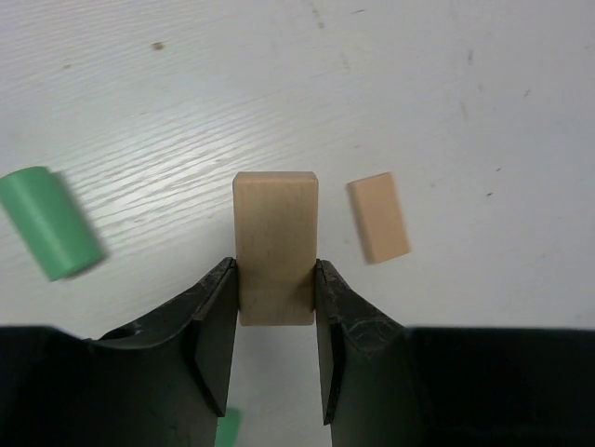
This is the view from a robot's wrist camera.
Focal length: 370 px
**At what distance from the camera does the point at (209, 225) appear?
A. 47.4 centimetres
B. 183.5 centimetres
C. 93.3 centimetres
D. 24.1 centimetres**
D

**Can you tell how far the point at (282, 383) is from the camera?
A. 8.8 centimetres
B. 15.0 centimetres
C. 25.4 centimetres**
C

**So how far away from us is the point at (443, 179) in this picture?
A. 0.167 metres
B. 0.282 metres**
B

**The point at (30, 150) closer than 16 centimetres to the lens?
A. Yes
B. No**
B

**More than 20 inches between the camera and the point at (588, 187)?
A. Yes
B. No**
B

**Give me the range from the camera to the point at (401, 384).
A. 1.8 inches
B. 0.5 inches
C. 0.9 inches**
A

